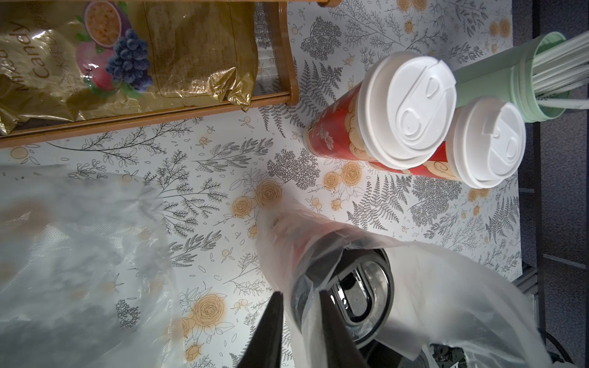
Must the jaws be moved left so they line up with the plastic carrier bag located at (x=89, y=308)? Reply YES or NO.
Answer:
YES
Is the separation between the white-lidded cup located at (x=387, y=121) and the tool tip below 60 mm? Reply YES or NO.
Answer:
NO
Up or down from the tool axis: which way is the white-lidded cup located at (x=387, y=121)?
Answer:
up
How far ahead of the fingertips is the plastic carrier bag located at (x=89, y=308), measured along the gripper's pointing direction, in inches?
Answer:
3.6 in
